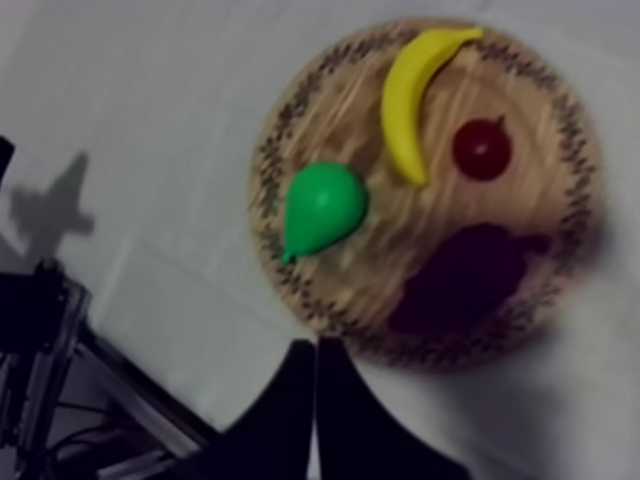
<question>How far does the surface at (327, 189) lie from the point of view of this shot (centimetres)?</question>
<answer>38.7 centimetres</answer>
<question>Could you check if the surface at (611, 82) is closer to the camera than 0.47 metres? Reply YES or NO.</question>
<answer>YES</answer>
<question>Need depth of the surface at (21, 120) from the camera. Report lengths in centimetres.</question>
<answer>66.4 centimetres</answer>
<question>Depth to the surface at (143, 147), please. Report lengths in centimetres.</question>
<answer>53.8 centimetres</answer>
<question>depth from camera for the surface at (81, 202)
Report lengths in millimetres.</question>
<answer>567 millimetres</answer>
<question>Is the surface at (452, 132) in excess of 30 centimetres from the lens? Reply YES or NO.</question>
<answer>YES</answer>
